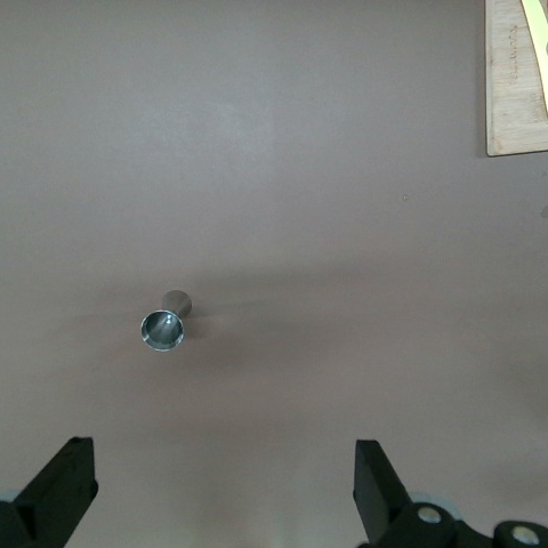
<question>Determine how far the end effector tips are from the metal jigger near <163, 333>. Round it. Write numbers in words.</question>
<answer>Thirty-six centimetres</answer>
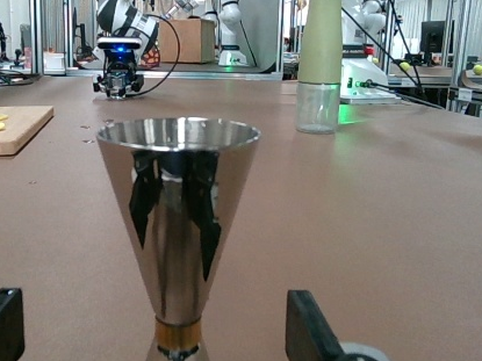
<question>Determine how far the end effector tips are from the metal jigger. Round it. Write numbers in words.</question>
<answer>Seven centimetres</answer>
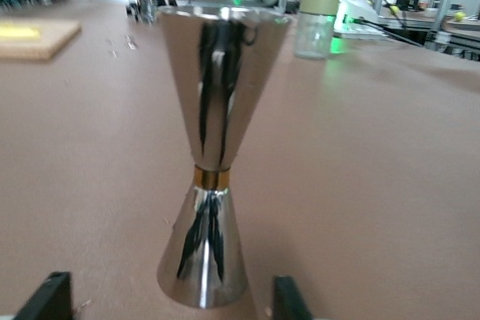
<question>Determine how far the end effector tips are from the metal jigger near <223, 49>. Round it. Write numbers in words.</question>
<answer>Ten centimetres</answer>
